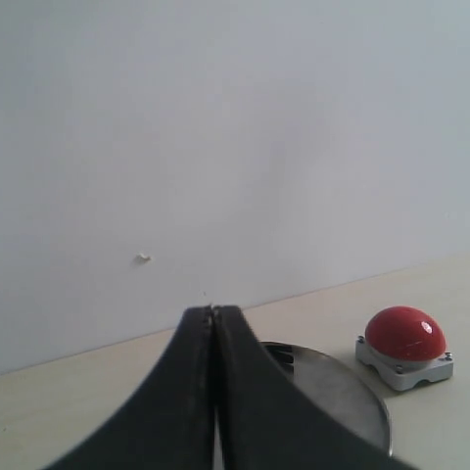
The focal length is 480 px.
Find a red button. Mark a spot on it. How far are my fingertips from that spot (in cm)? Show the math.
Where the fingertips would meet: at (211, 341), depth: about 12.0 cm
Red button: at (403, 333), depth: about 56.1 cm
Forward = object depth - fingertip depth = 56.1 - 12.0 = 44.1 cm
Right of the fingertips: about 22.8 cm
Down from the fingertips: about 10.7 cm
Total distance = sqrt(forward^2 + right^2 + down^2) = sqrt(44.1^2 + 22.8^2 + 10.7^2) = 50.8 cm
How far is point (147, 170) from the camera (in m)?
0.641
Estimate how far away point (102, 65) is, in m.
0.583
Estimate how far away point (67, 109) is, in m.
0.585
